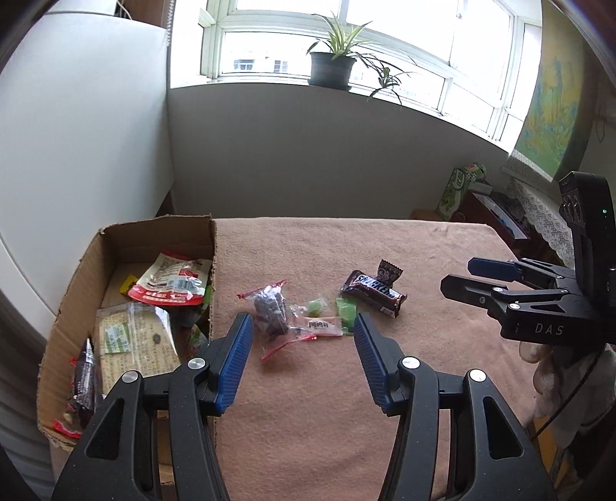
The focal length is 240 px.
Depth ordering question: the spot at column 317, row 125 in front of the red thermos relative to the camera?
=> No red thermos in view, so I can't say.
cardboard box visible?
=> yes
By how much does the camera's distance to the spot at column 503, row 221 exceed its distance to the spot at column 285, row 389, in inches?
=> 21.9 inches more distance.
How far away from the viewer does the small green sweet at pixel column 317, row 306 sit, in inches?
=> 9.9 inches from the camera.
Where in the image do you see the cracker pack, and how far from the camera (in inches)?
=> column 134, row 338, 6.1 inches
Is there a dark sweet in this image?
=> yes
